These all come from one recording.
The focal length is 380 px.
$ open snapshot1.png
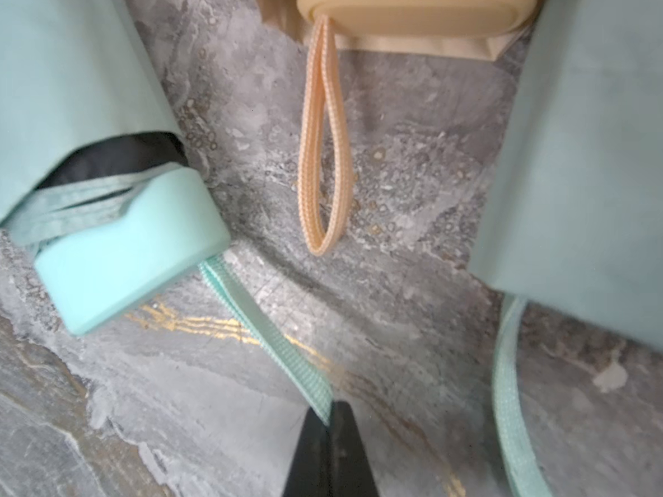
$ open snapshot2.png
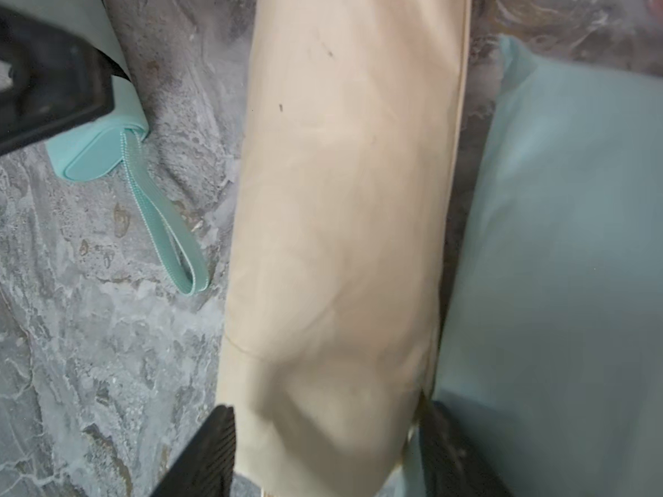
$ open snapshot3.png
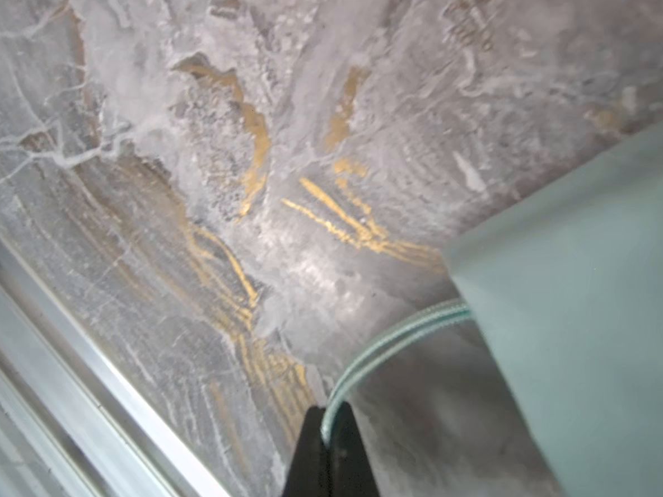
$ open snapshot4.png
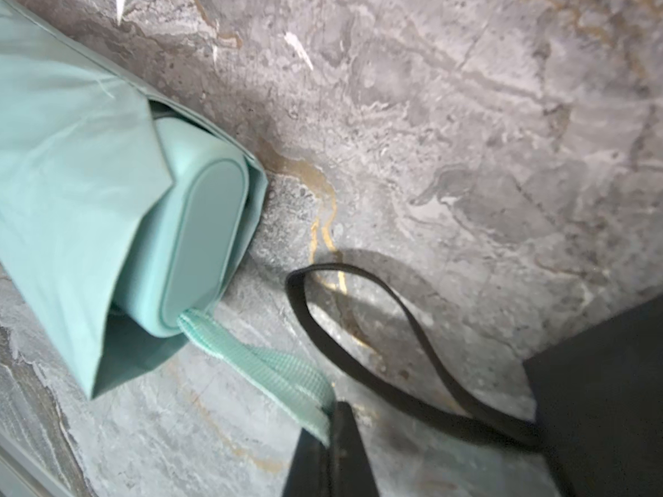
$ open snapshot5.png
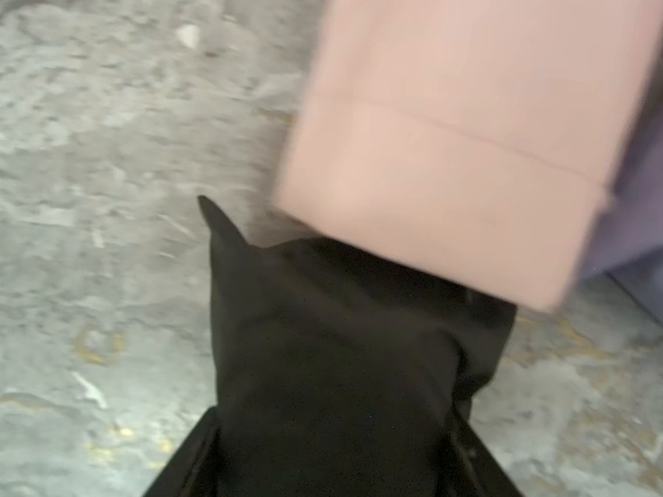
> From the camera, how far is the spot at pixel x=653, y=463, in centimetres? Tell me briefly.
Close to 11.9 cm.
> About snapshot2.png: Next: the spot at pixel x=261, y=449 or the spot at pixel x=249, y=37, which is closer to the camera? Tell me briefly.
The spot at pixel x=261, y=449 is in front.
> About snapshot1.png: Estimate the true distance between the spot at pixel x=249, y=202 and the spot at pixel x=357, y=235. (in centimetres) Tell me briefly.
It comes to 3.5 cm.
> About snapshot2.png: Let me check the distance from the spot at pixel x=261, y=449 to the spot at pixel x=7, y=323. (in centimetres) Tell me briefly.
About 23.8 cm apart.
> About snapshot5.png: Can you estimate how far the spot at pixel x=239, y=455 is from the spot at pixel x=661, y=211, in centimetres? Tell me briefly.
It comes to 9.8 cm.
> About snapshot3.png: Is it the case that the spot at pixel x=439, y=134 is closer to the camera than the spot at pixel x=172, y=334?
yep
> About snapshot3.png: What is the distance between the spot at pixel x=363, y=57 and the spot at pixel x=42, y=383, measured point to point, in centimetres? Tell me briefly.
Just about 17.1 cm.
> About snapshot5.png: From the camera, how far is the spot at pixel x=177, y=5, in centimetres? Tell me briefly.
I'd say 10.0 cm.
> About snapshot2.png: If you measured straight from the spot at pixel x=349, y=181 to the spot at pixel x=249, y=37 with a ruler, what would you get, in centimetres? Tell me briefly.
10.0 cm or so.
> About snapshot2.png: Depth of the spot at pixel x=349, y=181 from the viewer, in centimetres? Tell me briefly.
About 9.3 cm from the camera.
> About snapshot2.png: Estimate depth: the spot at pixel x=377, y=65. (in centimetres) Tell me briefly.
It's 8.9 cm away.
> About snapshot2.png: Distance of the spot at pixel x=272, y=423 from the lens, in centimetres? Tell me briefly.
The depth is 10.0 cm.
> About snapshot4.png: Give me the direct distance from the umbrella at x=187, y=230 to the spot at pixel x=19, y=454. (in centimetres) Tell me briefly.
That's roughly 22.8 cm.
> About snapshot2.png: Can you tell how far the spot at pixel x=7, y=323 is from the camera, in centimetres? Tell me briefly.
That's 24.5 cm.
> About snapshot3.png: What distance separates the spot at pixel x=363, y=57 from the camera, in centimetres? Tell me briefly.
About 10.2 cm.
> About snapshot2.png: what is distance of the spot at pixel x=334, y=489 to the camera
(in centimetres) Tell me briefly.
Roughly 10.1 cm from the viewpoint.
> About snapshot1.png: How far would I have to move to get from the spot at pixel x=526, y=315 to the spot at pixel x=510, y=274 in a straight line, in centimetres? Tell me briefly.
4.4 cm
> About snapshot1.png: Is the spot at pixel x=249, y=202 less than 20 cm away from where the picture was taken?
yep
